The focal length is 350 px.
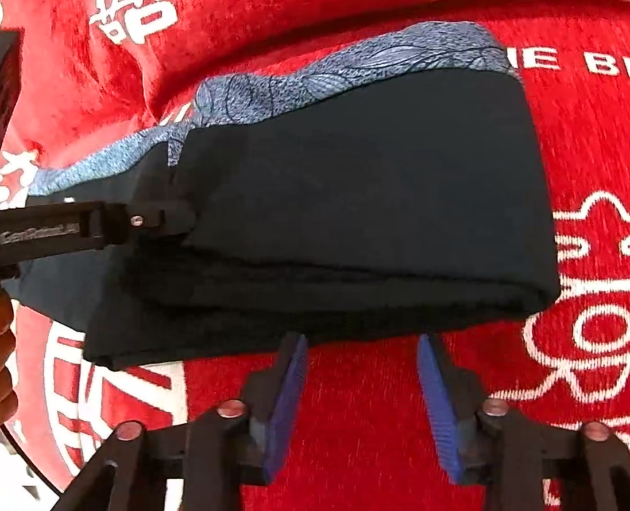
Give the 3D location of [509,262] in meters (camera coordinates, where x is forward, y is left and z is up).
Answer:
(0.124, -0.076, -0.003)

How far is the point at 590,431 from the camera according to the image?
0.178ft

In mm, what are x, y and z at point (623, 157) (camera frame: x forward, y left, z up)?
(142, -180, 59)

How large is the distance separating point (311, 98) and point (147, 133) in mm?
205

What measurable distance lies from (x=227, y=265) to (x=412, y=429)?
125mm

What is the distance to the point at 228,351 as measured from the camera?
0.643ft

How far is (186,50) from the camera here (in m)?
0.28

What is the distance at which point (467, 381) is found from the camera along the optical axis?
81 millimetres

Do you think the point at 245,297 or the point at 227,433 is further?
the point at 245,297

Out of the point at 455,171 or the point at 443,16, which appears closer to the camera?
the point at 455,171

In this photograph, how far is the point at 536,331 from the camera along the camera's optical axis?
5.44 inches

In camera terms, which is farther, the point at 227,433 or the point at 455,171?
the point at 455,171

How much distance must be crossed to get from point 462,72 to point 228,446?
0.19 m

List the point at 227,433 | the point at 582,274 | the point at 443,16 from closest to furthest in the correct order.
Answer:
the point at 227,433 → the point at 582,274 → the point at 443,16

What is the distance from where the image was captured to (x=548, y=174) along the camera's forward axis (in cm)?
15.9

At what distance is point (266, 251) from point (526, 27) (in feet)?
0.87

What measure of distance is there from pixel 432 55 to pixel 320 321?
15.3cm

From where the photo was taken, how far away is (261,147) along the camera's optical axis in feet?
0.64

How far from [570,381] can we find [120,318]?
284mm

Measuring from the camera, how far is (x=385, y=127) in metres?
0.16

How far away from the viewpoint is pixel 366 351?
172 mm

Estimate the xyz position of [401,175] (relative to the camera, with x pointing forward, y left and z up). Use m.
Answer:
(0.154, -0.039, 0.037)

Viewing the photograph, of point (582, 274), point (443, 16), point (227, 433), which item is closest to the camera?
point (227, 433)
